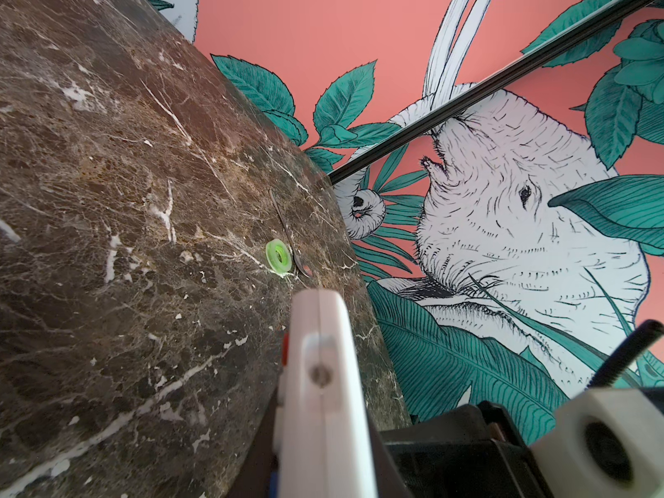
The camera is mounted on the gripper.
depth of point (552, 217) 73.8 centimeters, roughly.
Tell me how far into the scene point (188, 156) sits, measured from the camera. Maybe 33.2 centimeters.
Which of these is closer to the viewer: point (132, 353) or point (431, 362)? Point (132, 353) is in front.
